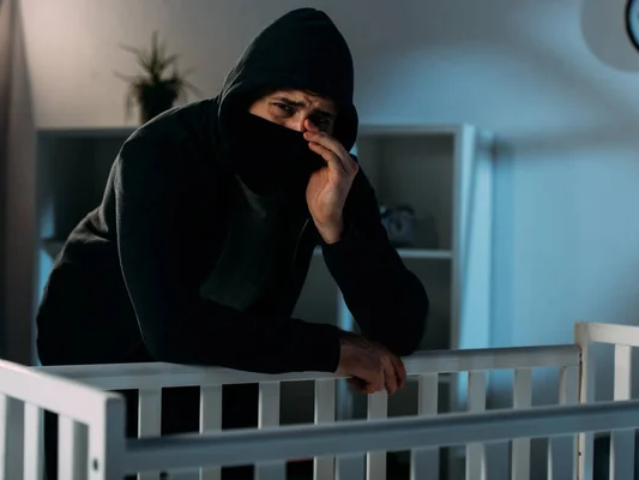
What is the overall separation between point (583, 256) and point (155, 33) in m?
1.48

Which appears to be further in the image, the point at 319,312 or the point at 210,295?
the point at 319,312

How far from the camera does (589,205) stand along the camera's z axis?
2.89 metres

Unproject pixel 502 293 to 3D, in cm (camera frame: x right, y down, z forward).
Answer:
(50, 15, 300)

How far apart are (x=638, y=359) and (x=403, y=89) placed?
980 mm

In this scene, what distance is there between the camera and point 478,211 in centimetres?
288

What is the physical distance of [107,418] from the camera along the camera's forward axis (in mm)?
964

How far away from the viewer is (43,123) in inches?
139

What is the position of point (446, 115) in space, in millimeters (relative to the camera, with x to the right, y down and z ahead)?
(353, -345, 3025)

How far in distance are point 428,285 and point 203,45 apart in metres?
1.02

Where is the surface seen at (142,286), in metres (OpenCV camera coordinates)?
(-0.23, 0.06, 1.39)

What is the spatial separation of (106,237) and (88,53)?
1.96 m

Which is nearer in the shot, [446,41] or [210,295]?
[210,295]

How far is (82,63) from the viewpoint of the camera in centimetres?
348

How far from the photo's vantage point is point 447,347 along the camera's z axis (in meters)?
2.97

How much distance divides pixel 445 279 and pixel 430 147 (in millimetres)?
369

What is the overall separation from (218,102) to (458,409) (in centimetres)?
147

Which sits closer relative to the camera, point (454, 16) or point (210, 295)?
point (210, 295)

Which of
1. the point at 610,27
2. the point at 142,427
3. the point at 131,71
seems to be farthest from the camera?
the point at 131,71

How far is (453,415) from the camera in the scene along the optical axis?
1.15m

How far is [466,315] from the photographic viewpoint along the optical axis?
2.83 meters

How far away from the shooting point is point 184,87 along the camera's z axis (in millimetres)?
3338

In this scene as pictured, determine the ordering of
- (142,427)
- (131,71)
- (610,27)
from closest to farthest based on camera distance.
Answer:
(142,427) → (610,27) → (131,71)
